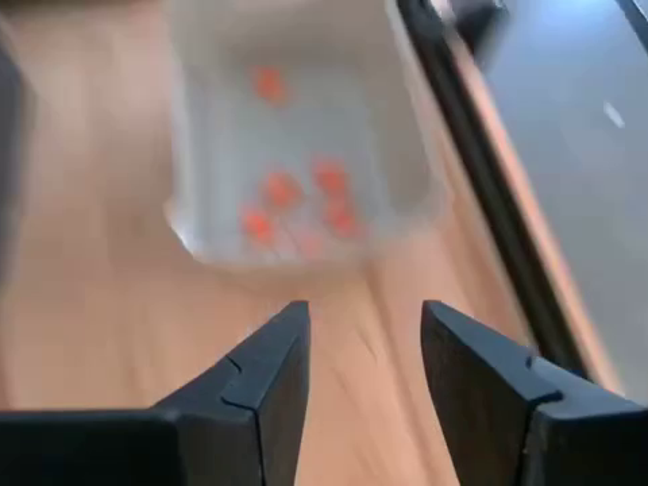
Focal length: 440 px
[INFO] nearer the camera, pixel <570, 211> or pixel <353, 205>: pixel <353, 205>
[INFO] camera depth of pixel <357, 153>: 31.7 cm
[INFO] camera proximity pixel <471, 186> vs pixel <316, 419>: pixel <316, 419>
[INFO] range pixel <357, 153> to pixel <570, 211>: 122.1 cm
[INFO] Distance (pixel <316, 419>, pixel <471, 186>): 19.3 cm
